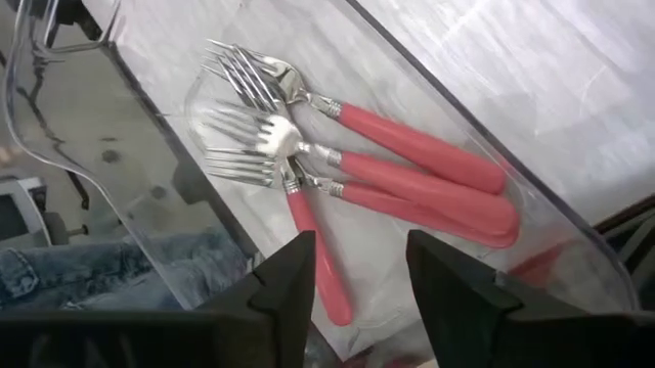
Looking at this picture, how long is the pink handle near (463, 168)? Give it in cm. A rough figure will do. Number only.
10
